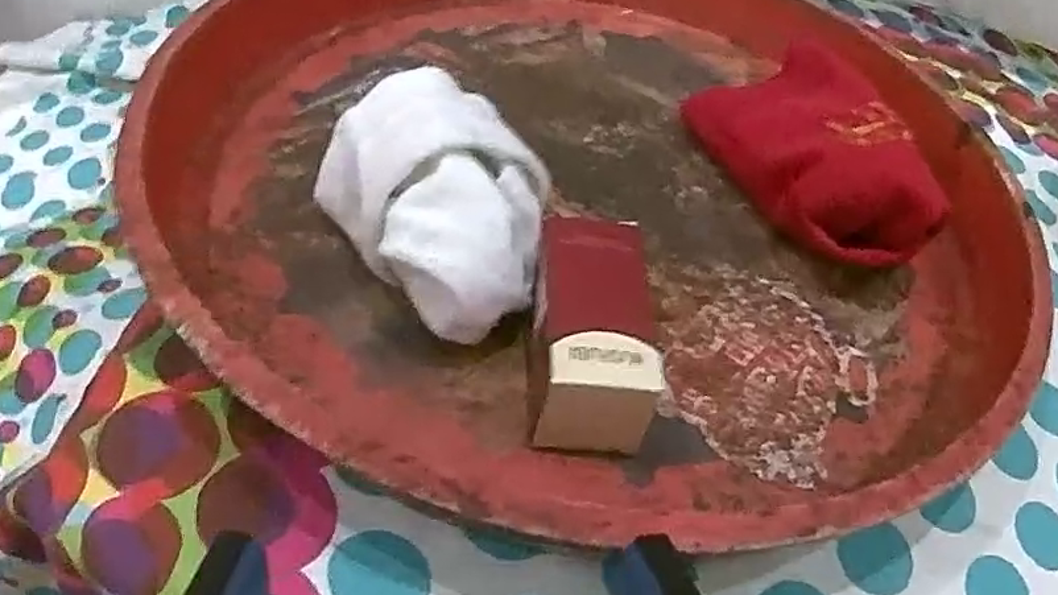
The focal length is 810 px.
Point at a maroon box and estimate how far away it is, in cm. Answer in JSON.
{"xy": [596, 376], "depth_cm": 19.1}
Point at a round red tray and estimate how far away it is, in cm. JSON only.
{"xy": [831, 395], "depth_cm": 22.7}
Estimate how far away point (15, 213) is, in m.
0.446
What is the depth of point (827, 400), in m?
0.226
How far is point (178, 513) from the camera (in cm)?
19.4
